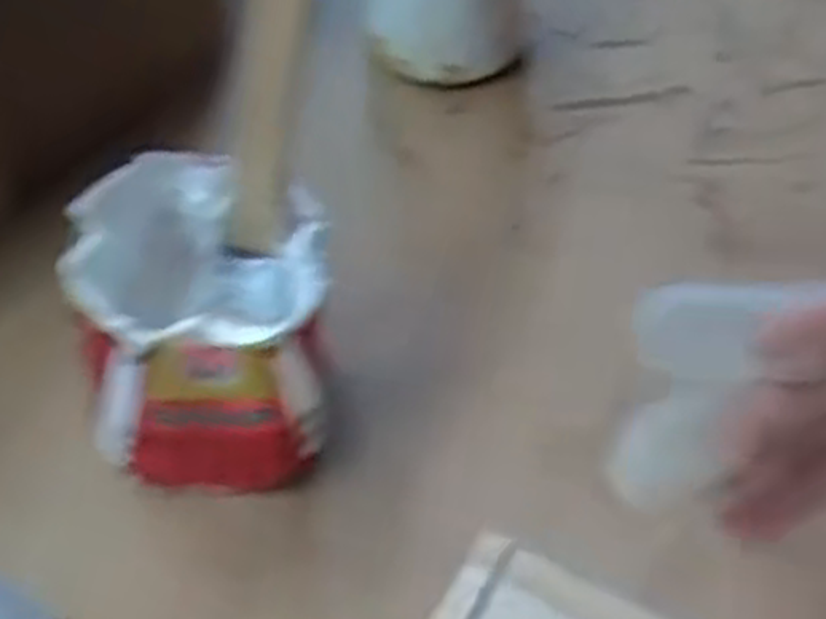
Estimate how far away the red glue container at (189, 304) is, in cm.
35.3
